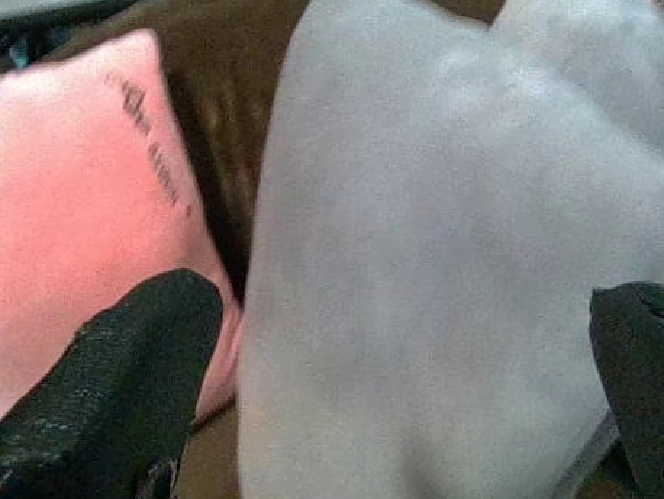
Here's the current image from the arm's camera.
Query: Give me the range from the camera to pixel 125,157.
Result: About 52.7 centimeters.
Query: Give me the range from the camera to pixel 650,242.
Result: About 17.3 centimeters.
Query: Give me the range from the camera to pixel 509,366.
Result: About 21.1 centimeters.
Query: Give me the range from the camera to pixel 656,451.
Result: About 7.7 centimeters.
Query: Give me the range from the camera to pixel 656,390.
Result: About 7.8 centimeters.
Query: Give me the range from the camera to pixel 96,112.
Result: About 52.0 centimeters.
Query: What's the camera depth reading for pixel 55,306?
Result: About 49.8 centimeters.
